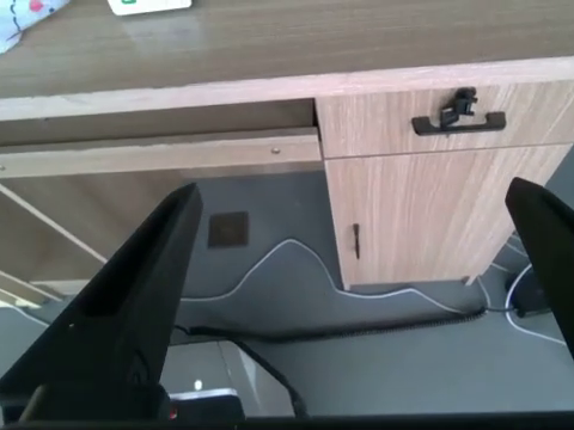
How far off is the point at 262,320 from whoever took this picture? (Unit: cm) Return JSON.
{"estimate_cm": 96.3}
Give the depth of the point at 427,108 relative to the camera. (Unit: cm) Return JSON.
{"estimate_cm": 42.7}
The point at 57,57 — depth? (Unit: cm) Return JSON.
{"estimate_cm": 44.4}
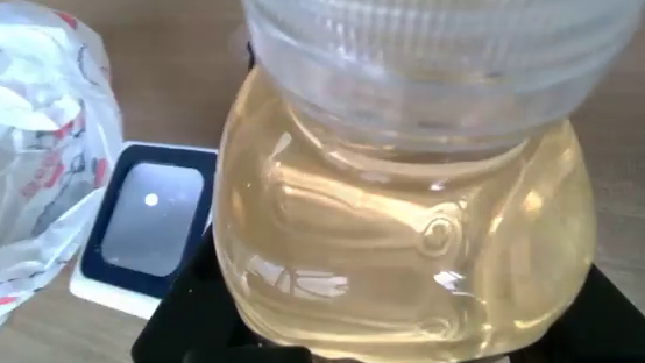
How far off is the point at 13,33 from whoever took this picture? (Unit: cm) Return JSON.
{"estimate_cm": 31.5}
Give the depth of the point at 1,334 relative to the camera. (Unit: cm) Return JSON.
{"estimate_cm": 31.0}
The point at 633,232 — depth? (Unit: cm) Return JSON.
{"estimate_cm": 20.6}
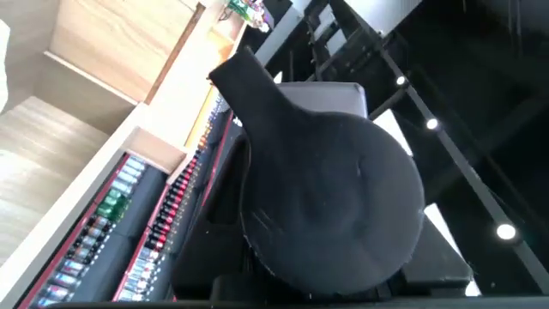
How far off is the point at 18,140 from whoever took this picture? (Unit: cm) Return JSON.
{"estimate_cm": 64.7}
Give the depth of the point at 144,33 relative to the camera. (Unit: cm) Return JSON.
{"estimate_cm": 65.8}
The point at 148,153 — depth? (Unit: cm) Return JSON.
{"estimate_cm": 88.5}
